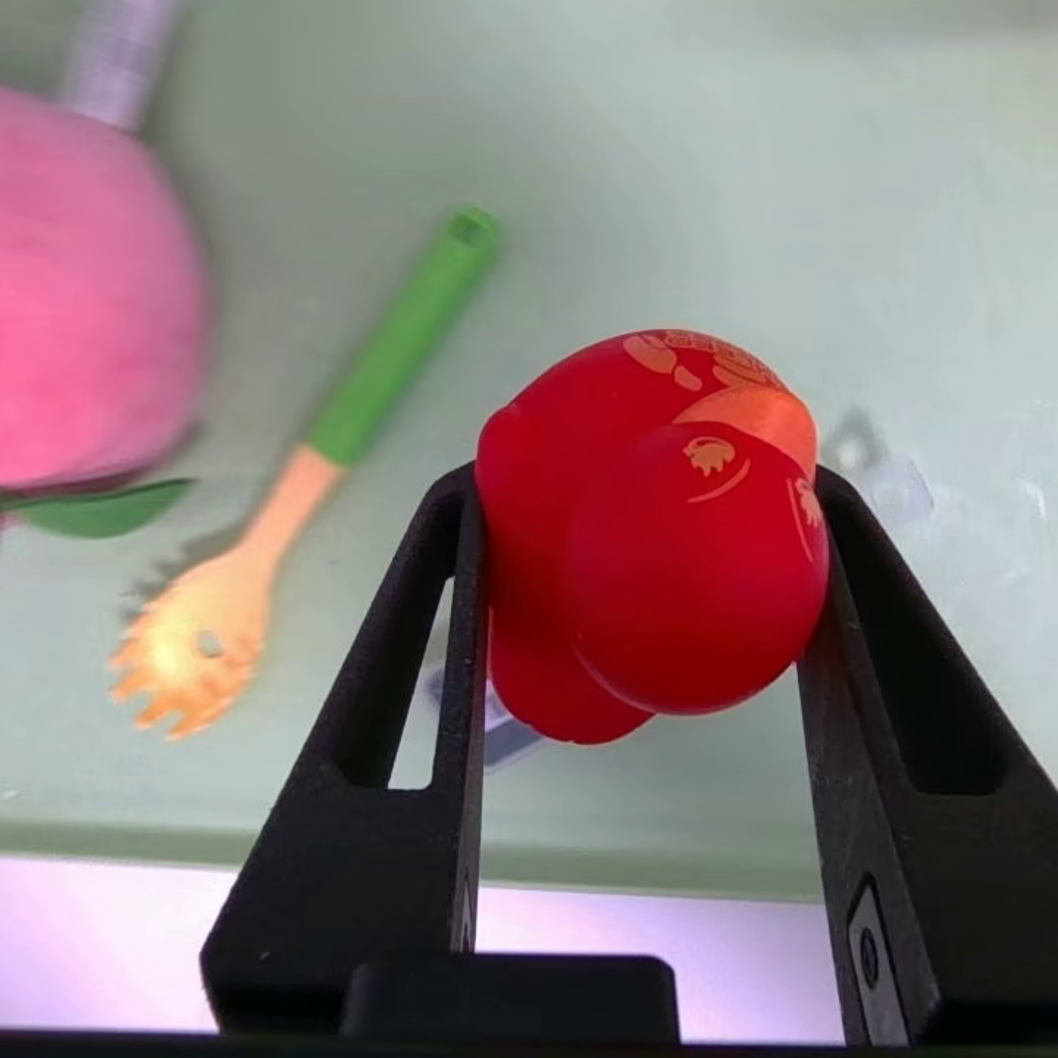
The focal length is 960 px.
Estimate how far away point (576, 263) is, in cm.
25.0
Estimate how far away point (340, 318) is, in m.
0.26
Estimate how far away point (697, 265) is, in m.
0.25
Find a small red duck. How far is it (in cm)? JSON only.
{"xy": [653, 535], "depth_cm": 8.9}
